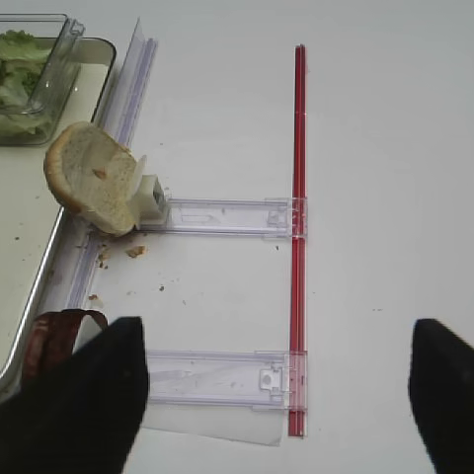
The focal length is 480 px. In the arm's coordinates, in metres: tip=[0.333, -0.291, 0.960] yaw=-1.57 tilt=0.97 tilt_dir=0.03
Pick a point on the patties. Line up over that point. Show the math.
Patties: pixel (54, 336)
Spot straight below the gripper: (287, 473)
Error right in the image: about -0.136 m
Error up in the image: about 0.064 m
Image right, in the arm's axes = (cos(yaw), sin(yaw)) = (cos(-1.57), sin(-1.57)) = (0.001, -1.000)
Image up, in the arm's axes = (-sin(yaw), cos(yaw)) = (1.000, 0.001)
Move = error right * image right + error up * image up = -0.136 * (0.001, -1.000) + 0.064 * (1.000, 0.001) = (0.064, 0.136) m
New position = tip + move = (0.333, -0.291) + (0.064, 0.136) = (0.397, -0.155) m
Distance to move = sqrt(0.064^2 + 0.136^2) = 0.150 m
Lined up before moving (within 0.02 m)? 0.150 >= 0.02, so no
